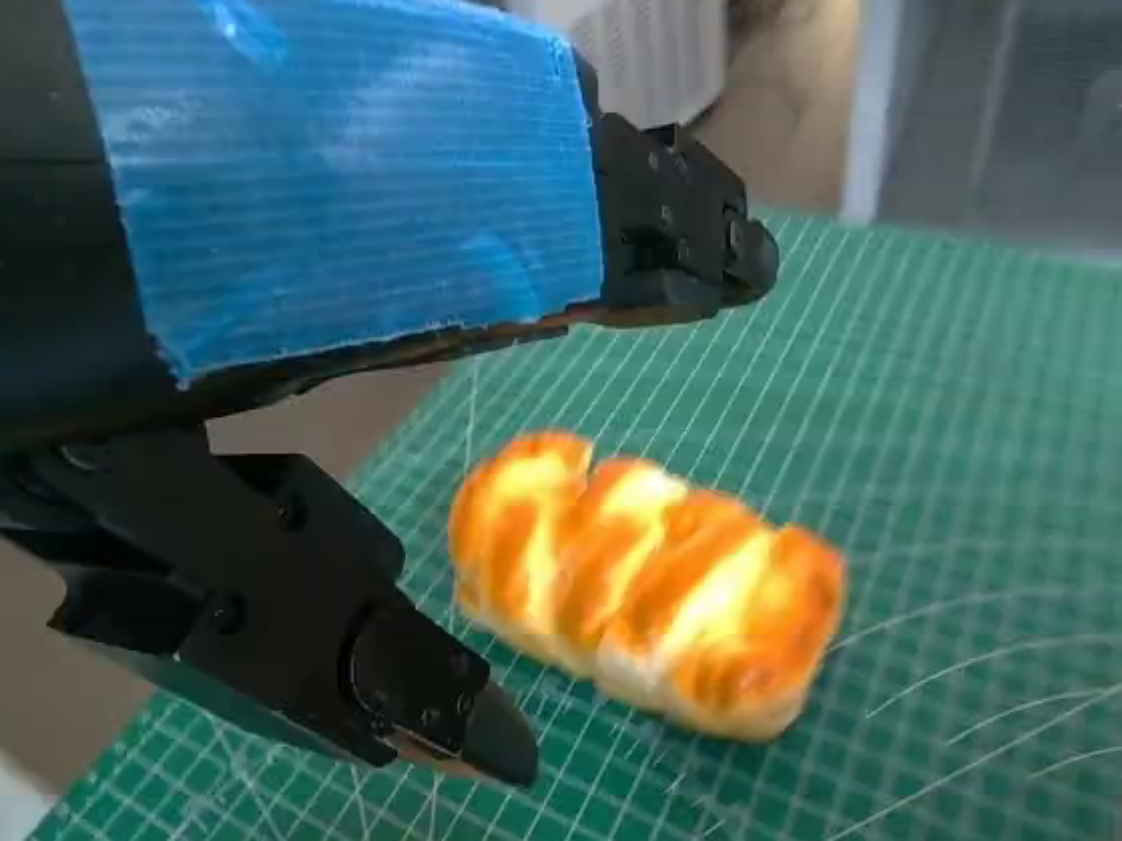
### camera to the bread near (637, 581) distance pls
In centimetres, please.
About 20.0 cm.

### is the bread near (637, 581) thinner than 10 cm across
Yes.

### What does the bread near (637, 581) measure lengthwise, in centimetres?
About 10.9 cm.

